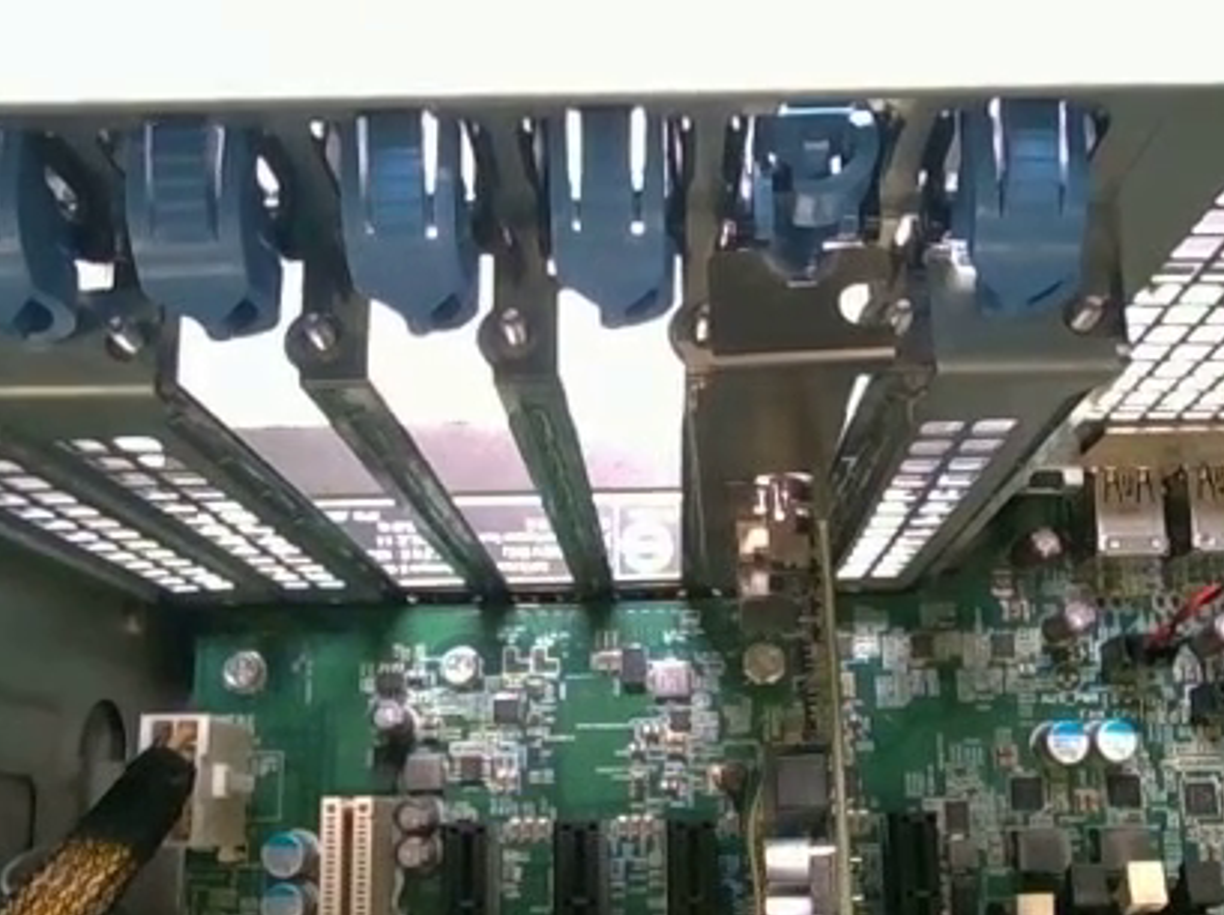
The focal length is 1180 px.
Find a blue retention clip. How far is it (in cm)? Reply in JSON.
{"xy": [199, 207], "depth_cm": 11.0}
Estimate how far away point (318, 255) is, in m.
0.122
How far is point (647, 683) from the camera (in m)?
0.228
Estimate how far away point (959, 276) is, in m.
0.124
